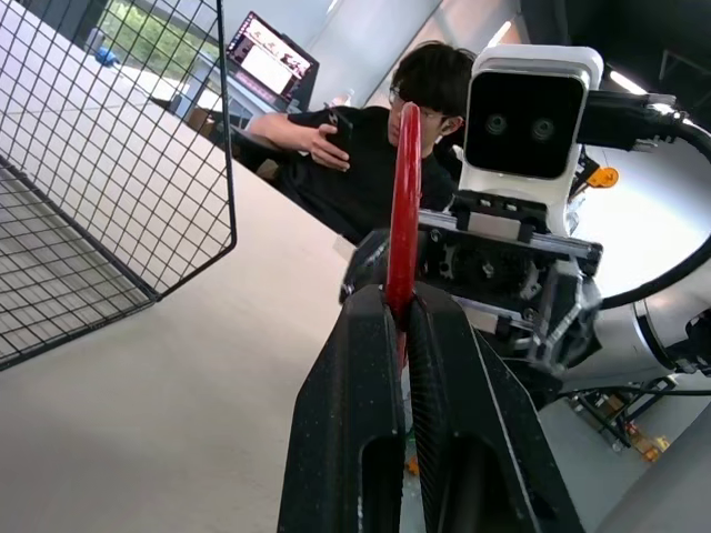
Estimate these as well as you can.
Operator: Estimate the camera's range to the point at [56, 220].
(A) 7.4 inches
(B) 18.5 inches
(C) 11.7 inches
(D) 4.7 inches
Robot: C
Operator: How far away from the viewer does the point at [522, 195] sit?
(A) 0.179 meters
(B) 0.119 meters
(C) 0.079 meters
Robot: A
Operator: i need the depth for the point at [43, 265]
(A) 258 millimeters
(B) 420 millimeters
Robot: A
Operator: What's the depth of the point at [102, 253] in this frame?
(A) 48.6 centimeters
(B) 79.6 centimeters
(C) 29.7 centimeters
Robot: C
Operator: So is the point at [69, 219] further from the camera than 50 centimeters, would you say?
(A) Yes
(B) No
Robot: B
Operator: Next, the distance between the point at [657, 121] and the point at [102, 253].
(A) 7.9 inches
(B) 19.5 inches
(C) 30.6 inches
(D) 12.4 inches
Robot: D
